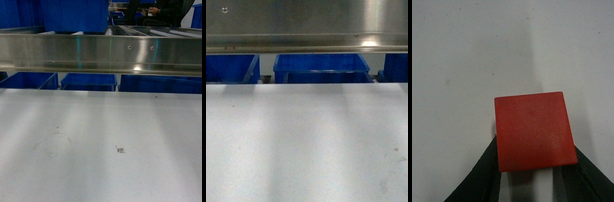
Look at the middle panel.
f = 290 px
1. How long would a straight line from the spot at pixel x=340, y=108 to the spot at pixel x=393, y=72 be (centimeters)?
58 cm
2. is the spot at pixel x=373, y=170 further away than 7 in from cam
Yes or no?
yes
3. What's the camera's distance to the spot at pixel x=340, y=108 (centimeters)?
49 cm
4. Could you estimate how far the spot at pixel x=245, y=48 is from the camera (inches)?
18 in
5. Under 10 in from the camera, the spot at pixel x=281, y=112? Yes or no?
no
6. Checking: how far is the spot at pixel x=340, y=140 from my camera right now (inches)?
17 in
